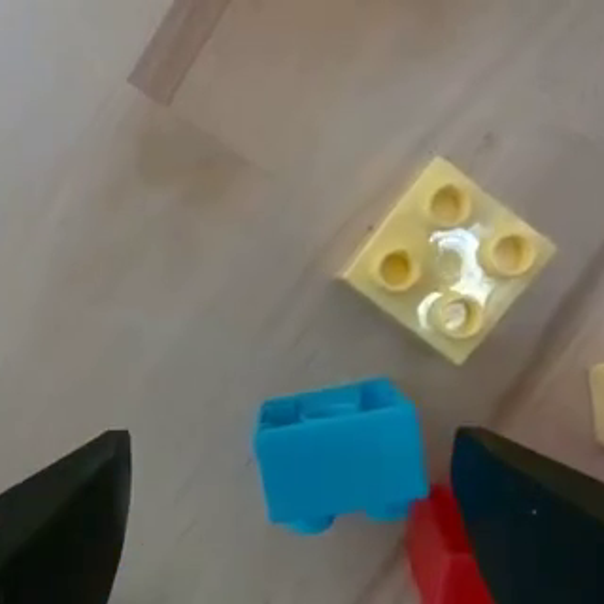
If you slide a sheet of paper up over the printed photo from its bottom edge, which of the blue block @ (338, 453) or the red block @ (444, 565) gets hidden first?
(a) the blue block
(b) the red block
(b) the red block
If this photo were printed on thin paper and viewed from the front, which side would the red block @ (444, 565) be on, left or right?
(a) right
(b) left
(a) right
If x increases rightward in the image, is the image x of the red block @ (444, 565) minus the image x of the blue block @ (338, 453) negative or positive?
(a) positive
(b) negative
(a) positive
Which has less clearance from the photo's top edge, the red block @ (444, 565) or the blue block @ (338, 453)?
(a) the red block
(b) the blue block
(b) the blue block
